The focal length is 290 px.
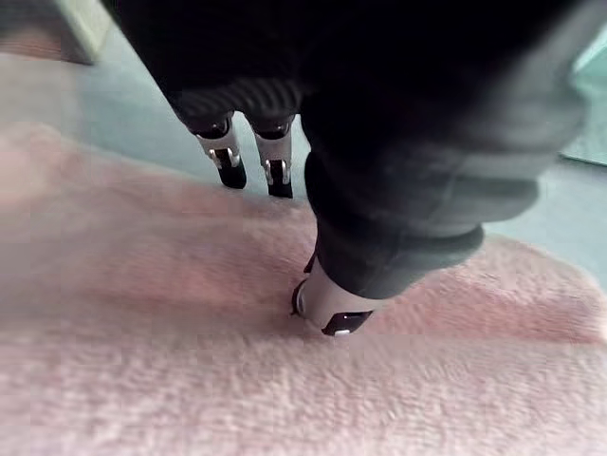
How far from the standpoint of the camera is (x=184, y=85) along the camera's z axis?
0.080m

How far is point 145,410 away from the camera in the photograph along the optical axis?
0.098 m

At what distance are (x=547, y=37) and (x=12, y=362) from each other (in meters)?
0.175

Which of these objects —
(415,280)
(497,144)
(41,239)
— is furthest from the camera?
(41,239)

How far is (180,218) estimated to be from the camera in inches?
6.01

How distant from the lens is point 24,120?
5.54 inches

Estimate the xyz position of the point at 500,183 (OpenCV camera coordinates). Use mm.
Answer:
(38, -11, 58)

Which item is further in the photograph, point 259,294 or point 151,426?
point 259,294

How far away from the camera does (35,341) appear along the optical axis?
4.37 inches

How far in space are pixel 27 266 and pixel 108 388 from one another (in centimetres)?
7.6

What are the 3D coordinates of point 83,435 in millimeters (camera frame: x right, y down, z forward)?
(-77, 66, 96)

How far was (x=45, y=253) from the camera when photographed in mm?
136

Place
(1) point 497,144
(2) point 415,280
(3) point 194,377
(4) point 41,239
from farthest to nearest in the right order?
(4) point 41,239, (3) point 194,377, (2) point 415,280, (1) point 497,144

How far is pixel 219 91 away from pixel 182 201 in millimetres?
92

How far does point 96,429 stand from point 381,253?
112mm

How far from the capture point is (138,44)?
2.82 inches

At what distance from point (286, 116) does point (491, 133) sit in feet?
0.219

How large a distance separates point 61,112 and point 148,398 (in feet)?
0.481

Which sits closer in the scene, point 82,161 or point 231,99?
point 231,99

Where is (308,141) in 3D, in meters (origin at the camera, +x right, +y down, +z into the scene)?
(-0.001, -0.022, 0.065)

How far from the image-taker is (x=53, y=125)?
0.474 ft

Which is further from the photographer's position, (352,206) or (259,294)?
(259,294)

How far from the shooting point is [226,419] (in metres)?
0.097
